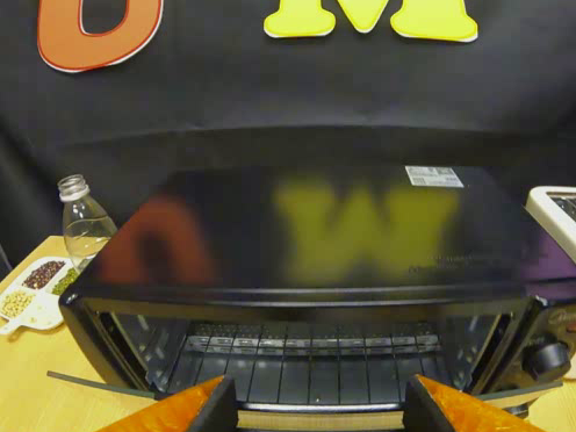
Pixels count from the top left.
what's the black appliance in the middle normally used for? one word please cooking
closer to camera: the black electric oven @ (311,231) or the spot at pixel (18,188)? black electric oven @ (311,231)
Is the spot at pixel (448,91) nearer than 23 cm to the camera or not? No
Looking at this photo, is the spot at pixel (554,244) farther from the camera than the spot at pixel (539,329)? Yes
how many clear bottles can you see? there's one clear bottle.
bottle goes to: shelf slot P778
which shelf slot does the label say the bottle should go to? the bottle should go to shelf slot P778.
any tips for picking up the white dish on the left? keep it level so nothing spills
